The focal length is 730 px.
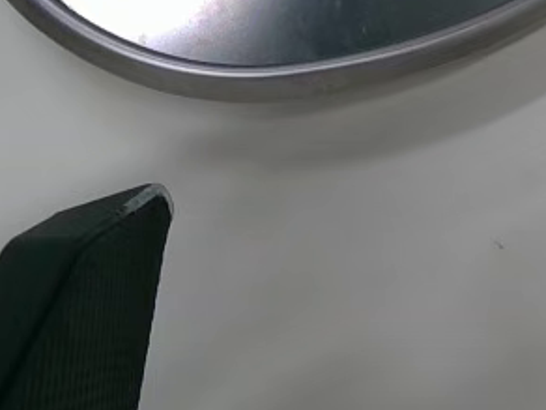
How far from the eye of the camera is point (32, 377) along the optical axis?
64mm

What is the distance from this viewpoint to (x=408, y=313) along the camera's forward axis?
0.146 metres

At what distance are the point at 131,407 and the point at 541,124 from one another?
109mm

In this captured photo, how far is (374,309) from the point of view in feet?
0.479

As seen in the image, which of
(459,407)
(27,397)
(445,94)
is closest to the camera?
(27,397)

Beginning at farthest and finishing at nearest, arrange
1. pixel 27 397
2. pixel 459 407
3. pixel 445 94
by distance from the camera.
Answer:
pixel 445 94 > pixel 459 407 > pixel 27 397

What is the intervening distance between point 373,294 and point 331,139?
3.4 cm

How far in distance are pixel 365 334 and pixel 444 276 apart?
0.020 meters

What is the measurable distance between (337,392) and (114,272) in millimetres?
69

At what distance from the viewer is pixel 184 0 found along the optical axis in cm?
16.4

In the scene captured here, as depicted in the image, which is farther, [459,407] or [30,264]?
[459,407]

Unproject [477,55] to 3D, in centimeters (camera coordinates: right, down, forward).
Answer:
(4.6, -3.4, 15.9)

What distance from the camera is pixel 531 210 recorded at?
0.151m

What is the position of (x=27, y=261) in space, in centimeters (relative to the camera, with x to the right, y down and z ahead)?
(-2.3, 0.5, 7.4)

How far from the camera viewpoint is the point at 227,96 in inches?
5.77

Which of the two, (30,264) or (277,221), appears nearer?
(30,264)

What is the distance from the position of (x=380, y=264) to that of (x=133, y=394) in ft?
0.238

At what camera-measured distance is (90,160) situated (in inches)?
6.21

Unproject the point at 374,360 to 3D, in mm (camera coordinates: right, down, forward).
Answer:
(20, 30, 142)

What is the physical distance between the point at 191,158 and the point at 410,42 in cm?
5.2

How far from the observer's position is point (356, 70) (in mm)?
142

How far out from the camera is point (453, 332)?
0.469 feet
